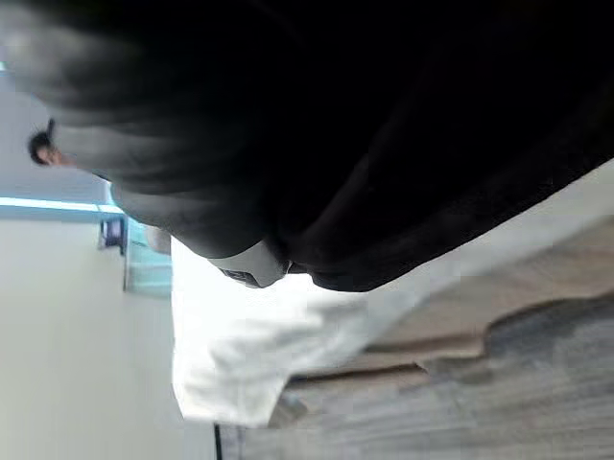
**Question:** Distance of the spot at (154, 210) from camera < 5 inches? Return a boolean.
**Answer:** true

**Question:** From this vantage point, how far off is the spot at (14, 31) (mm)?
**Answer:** approx. 38 millimeters

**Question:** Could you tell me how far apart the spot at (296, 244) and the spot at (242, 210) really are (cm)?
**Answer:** approx. 2.2 centimeters

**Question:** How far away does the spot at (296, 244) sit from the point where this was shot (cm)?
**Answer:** approx. 8.4 centimeters

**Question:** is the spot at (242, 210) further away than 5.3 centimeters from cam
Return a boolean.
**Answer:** true

